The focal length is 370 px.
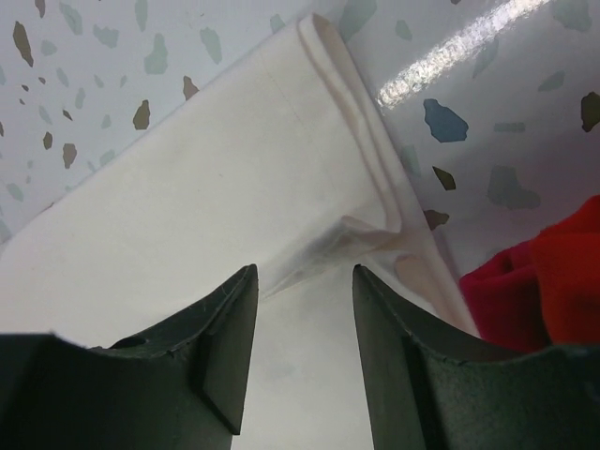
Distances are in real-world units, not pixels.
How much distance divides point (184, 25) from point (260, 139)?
6.7cm

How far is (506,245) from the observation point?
0.15 m

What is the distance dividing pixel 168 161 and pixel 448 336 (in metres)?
0.19

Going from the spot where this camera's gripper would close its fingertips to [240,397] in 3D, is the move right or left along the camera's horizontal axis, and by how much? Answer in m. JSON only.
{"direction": "left", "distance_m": 0.019}

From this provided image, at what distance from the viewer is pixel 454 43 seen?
13.9 centimetres

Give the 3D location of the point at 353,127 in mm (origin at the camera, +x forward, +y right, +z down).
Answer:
(164, 21, -46)

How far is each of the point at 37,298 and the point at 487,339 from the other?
1.206 feet

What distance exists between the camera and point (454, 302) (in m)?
0.17

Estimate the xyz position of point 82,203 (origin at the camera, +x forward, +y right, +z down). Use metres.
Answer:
(0.258, -0.159, -0.019)

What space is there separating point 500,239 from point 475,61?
0.07 meters

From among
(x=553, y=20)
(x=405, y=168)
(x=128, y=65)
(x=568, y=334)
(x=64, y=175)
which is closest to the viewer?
(x=568, y=334)

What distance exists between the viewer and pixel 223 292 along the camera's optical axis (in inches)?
4.37

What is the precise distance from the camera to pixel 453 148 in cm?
15.1

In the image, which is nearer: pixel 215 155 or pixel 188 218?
pixel 215 155

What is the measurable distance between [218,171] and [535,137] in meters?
0.15

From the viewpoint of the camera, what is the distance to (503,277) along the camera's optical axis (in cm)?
12.2

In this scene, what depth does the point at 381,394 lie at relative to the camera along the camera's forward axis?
0.310 feet

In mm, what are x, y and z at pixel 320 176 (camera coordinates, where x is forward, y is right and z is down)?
(178, 6, -26)

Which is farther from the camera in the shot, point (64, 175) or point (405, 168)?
point (64, 175)

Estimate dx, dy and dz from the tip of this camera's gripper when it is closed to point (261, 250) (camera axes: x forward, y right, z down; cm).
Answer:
(5.8, -2.5, -0.7)

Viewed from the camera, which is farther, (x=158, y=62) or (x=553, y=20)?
(x=158, y=62)

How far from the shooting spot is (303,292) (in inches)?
8.11

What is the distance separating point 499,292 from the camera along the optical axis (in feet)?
0.40

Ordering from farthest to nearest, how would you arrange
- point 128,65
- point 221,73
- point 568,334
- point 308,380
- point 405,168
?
point 308,380, point 128,65, point 221,73, point 405,168, point 568,334

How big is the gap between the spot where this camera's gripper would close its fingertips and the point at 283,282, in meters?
0.06

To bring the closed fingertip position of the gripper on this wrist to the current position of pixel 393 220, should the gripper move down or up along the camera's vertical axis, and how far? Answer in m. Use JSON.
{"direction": "up", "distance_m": 0.023}
